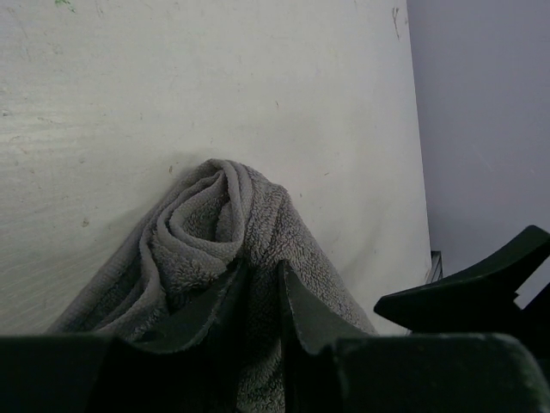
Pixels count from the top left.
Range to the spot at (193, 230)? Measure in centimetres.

13.3

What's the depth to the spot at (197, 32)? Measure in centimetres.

16.7

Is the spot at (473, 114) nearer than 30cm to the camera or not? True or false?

false

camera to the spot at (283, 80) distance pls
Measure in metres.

0.232

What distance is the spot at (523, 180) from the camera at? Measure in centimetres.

58.9

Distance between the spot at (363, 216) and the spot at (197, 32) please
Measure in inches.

9.7

